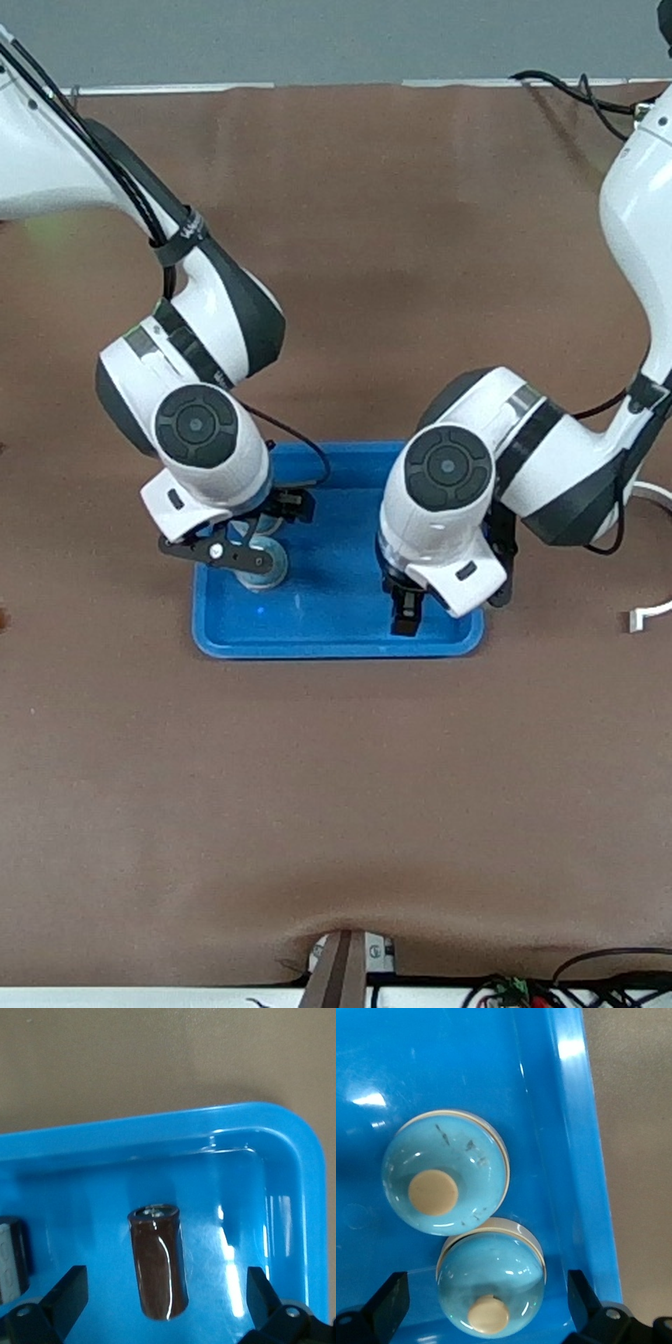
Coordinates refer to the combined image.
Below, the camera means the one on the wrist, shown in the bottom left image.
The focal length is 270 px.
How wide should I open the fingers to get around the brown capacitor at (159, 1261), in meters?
about 0.03 meters
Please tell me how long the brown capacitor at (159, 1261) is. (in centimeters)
about 7 centimeters
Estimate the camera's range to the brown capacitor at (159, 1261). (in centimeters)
about 15 centimeters
